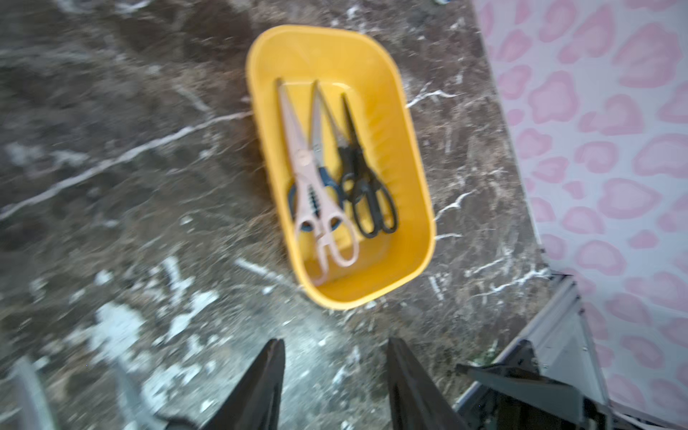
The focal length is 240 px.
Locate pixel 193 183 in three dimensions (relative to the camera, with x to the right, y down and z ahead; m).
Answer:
(-0.136, -0.027, 0.229)

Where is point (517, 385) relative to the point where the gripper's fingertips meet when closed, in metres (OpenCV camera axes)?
(0.141, 0.074, 0.091)

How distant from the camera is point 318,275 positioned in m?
0.255

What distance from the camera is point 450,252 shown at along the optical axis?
1.213ft

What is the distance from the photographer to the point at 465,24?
450 millimetres

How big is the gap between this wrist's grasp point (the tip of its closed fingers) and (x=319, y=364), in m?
0.198

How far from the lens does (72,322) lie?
184 millimetres

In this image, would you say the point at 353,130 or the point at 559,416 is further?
the point at 353,130

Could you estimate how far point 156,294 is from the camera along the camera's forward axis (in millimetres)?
208

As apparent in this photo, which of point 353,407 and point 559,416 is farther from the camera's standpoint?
point 353,407

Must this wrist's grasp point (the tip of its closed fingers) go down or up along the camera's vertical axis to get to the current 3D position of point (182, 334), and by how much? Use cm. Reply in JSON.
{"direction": "down", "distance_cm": 5.0}

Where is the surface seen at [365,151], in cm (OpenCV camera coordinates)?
(3.8, -7.8, 31.9)

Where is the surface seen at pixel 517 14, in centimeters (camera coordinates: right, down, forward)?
(36.7, -37.9, 48.7)

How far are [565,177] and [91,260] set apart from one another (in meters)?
0.745

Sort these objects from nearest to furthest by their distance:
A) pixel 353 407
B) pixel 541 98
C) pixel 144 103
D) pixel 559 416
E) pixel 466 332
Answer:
pixel 559 416
pixel 144 103
pixel 353 407
pixel 466 332
pixel 541 98

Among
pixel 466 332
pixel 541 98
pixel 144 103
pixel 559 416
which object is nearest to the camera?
pixel 559 416

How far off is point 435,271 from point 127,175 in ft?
1.227

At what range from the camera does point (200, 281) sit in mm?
223

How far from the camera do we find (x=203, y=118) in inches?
9.42

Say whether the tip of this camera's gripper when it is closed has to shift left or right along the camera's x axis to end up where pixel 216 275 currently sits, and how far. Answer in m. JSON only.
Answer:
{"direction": "left", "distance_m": 0.114}

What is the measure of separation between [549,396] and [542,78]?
555mm

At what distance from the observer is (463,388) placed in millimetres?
353

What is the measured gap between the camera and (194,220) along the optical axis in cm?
22.7

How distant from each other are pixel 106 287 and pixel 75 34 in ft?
0.660

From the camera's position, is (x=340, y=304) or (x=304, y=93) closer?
(x=340, y=304)

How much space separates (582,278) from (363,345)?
551 millimetres

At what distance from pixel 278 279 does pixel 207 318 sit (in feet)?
0.233
